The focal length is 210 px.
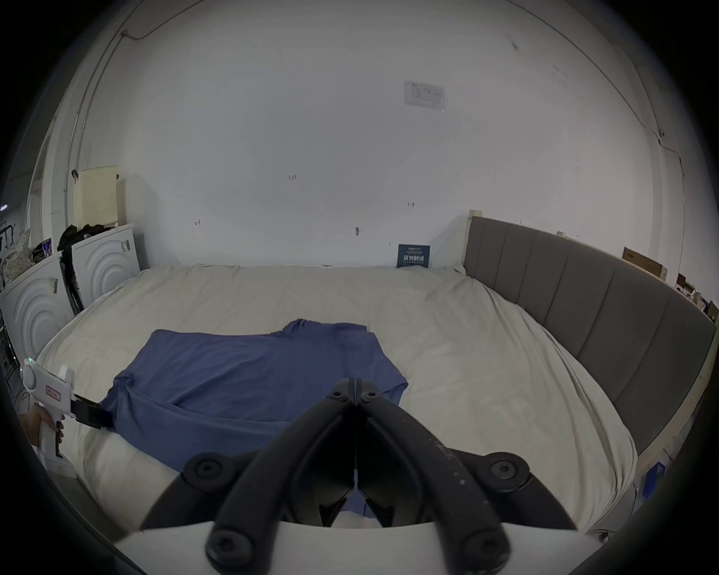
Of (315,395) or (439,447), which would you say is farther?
(315,395)

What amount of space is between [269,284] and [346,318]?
1.332 feet

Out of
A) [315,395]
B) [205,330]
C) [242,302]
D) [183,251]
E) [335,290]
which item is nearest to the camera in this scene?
[315,395]

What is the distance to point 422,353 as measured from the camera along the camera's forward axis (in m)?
0.46

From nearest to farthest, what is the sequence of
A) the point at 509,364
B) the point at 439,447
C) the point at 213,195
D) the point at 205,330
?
the point at 439,447 < the point at 509,364 < the point at 205,330 < the point at 213,195

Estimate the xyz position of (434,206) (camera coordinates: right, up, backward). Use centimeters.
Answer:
(39.5, 43.5, -103.6)

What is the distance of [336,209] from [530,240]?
87.5 cm

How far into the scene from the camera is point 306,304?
0.67m

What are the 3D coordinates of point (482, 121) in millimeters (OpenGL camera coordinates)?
(694, 950, -826)

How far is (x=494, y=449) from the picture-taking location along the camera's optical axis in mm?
231

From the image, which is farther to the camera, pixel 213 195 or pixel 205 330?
pixel 213 195

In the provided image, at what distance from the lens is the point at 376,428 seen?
0.222ft

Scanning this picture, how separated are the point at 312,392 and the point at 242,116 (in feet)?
4.38

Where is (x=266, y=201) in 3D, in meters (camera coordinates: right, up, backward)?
(-0.493, 0.459, -0.999)

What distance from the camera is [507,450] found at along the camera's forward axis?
0.730ft

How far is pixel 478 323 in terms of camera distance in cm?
55.8

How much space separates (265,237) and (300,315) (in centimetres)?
68.3

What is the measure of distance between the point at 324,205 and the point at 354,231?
0.21m

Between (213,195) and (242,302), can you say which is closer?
(242,302)

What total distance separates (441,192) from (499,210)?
39.7cm

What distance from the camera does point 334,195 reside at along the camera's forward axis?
1006 mm

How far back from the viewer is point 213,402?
296mm

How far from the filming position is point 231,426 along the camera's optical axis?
26.4 centimetres
